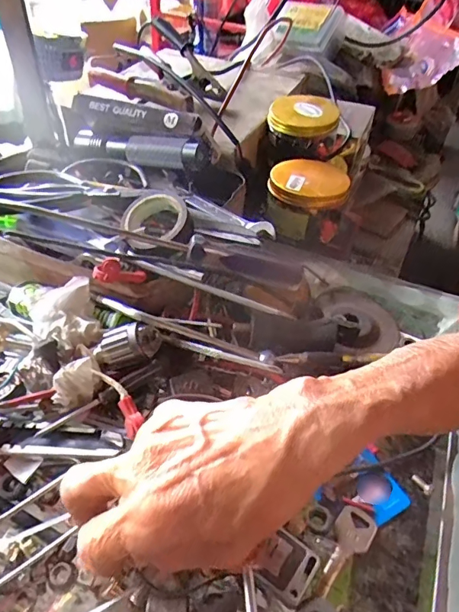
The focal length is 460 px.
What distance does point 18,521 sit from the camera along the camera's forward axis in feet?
0.889

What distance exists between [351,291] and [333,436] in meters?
0.240

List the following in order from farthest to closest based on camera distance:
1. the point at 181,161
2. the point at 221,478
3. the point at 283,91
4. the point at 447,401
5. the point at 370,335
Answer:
the point at 283,91 > the point at 181,161 > the point at 370,335 > the point at 447,401 > the point at 221,478

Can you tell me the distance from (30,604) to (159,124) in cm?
38.7

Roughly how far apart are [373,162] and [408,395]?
702 mm

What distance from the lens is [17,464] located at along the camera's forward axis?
28.6 cm

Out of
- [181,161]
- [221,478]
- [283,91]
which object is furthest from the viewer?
[283,91]

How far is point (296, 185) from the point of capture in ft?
1.528

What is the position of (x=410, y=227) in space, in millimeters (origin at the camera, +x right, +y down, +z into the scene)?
(301, -130, 762)

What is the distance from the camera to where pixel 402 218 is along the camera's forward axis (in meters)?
0.772

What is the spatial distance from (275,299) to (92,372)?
0.146m

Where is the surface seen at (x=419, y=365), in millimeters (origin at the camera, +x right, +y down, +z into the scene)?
(111, 35, 268)

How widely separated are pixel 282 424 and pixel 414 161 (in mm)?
806

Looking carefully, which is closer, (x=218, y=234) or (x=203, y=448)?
(x=203, y=448)

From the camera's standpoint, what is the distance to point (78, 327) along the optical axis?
0.330 m

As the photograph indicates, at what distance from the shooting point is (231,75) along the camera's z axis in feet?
1.851

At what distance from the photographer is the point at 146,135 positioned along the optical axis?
44.9 cm

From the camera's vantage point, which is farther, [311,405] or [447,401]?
[447,401]

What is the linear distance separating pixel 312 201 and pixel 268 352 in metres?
0.184

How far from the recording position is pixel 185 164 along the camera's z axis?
1.418 feet

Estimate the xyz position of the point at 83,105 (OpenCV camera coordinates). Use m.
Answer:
(-0.149, -0.204, 0.468)

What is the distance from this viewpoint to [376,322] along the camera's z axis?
400 millimetres
